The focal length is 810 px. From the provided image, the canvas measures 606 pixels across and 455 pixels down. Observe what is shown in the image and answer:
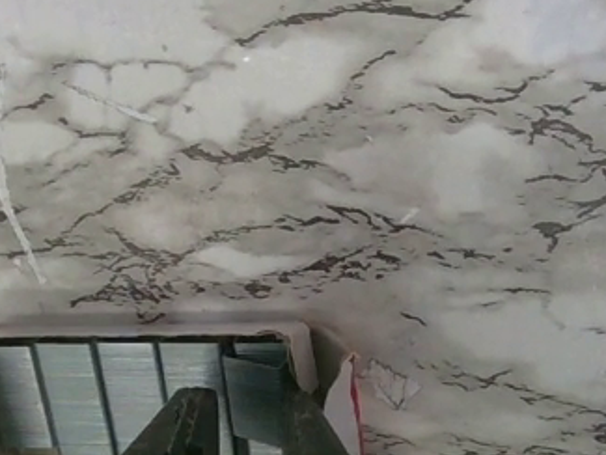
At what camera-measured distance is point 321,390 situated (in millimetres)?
159

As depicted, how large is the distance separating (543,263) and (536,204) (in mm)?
11

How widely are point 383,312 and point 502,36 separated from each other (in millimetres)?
53

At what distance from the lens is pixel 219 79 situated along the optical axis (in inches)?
5.62

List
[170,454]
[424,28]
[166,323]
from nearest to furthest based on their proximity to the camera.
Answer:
1. [170,454]
2. [424,28]
3. [166,323]

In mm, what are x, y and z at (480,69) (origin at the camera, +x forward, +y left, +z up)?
(136, -29, 25)

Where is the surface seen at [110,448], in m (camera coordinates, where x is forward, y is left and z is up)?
(0.165, 0.040, -0.046)

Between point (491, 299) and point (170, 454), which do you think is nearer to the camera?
point (170, 454)

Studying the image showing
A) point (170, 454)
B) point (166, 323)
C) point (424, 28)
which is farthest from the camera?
point (166, 323)

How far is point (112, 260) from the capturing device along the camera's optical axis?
0.517 ft

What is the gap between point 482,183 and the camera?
142 mm

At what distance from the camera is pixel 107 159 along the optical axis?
151 millimetres

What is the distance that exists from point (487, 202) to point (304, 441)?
5.7 centimetres

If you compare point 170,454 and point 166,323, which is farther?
point 166,323

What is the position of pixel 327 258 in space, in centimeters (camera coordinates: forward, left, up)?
(15.1, -0.4, -0.6)

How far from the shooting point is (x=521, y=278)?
14.7 centimetres

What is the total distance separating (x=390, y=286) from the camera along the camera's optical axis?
0.496 feet

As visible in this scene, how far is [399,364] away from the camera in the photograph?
156 mm

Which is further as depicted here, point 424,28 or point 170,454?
point 424,28

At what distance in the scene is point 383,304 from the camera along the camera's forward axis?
6.01 inches

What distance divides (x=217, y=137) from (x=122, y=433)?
0.065 m

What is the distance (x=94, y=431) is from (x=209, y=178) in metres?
0.060
